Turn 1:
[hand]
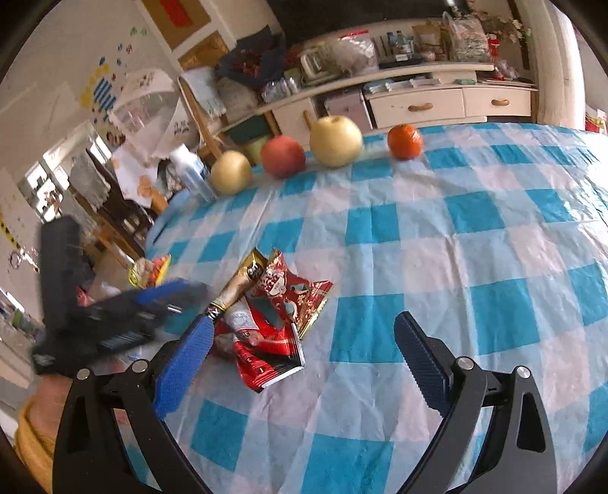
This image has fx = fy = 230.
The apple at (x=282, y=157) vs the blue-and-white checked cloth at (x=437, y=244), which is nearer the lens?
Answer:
the blue-and-white checked cloth
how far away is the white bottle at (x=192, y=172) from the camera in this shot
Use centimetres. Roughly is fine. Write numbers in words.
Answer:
forty centimetres
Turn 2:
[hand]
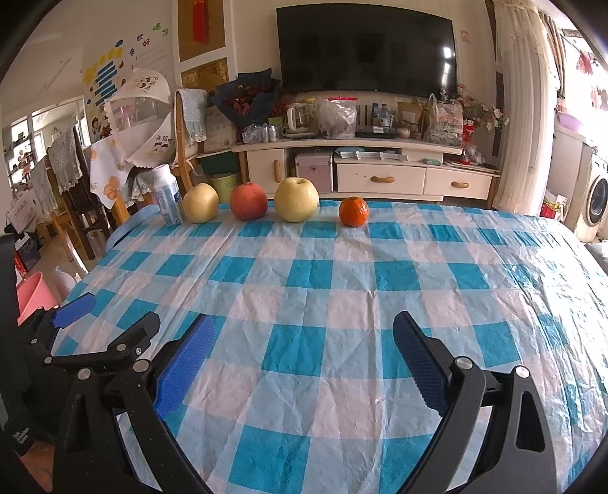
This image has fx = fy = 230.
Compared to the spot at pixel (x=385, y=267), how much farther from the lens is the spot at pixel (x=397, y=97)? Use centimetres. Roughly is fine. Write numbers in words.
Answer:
ninety-four centimetres
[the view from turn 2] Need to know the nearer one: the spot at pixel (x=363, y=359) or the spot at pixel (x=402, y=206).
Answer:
the spot at pixel (x=363, y=359)
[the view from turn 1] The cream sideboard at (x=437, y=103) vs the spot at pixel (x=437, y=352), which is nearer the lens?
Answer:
the spot at pixel (x=437, y=352)
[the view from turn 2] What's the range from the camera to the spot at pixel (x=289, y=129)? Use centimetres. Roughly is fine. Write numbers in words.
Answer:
one hundred twenty-eight centimetres
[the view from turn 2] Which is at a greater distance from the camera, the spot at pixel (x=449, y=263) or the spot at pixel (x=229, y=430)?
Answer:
the spot at pixel (x=449, y=263)
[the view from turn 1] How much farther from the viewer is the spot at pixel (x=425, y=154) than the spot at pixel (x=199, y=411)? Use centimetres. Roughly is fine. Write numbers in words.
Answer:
twelve centimetres
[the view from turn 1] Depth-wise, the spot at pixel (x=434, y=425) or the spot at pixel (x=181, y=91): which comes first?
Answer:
the spot at pixel (x=434, y=425)
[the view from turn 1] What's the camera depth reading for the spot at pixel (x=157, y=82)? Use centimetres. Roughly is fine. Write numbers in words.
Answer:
eighty-five centimetres
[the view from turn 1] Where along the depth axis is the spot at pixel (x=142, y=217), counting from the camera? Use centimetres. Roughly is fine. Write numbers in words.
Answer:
one hundred twenty-nine centimetres
